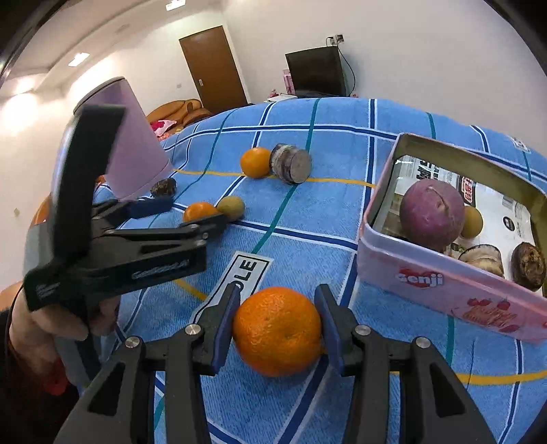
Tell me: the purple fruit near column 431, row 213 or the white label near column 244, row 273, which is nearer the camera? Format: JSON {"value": "purple fruit"}
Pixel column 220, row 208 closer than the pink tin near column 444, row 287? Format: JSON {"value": false}
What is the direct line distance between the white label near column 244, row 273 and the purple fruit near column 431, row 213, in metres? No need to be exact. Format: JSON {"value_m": 0.14}
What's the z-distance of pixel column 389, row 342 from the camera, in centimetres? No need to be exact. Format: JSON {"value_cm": 7}
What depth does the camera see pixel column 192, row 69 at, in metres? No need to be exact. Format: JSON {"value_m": 2.85}
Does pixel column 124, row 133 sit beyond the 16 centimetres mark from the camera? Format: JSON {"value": true}
